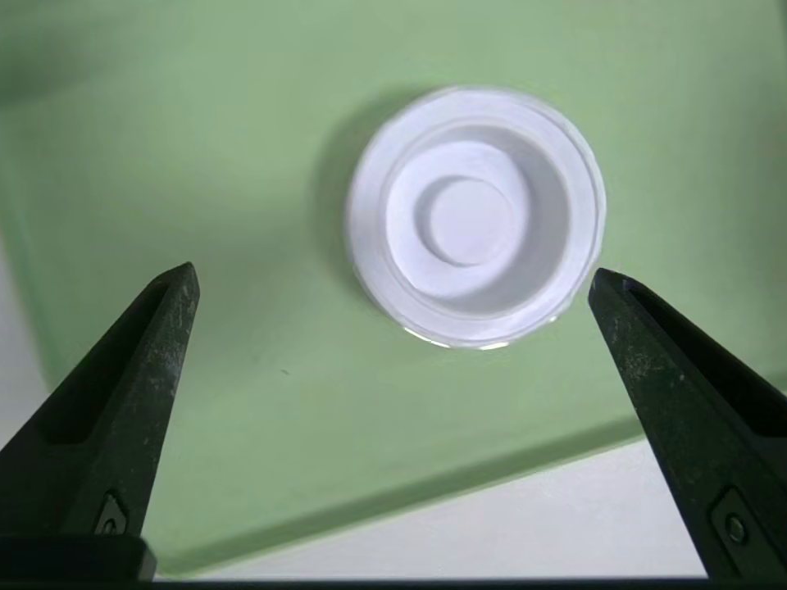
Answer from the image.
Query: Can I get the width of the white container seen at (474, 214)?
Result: Roughly 10.6cm
